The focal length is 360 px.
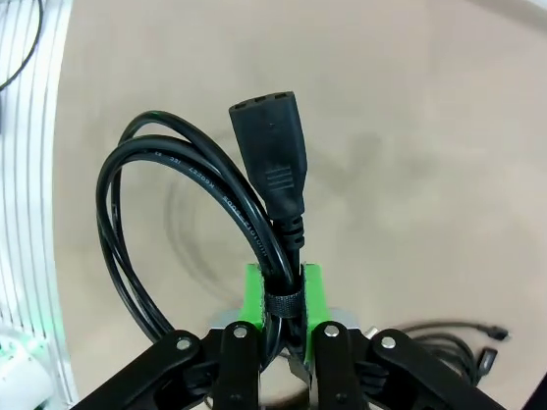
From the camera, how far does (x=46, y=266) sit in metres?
0.491

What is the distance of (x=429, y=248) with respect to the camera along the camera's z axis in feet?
0.936

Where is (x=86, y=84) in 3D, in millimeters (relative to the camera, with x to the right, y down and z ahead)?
(-161, -104, 266)

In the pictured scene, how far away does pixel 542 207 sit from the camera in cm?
26.7

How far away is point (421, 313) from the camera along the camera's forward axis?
0.992ft

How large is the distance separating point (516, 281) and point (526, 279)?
15 millimetres

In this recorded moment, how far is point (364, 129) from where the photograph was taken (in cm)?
26.3

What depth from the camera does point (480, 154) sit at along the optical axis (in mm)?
261

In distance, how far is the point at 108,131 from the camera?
276 millimetres

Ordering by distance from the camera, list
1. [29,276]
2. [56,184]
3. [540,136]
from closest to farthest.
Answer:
1. [540,136]
2. [56,184]
3. [29,276]

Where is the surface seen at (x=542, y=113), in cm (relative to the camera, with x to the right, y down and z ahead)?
(24.0, -8.2, 24.5)

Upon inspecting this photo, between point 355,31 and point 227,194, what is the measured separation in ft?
0.611

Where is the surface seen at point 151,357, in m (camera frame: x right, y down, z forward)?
(-0.035, 0.044, 0.091)

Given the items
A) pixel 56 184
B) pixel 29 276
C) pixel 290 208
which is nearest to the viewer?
pixel 290 208

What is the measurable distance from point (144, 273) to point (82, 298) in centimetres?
8.9

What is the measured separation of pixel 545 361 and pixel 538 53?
0.352 m

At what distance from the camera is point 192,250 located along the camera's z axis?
0.984 ft

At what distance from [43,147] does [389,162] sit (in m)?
0.457

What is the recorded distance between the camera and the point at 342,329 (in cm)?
10.3

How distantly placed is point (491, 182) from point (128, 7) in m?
0.340

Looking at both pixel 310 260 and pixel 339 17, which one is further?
pixel 310 260

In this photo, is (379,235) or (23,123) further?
(23,123)

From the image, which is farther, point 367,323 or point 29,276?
point 29,276
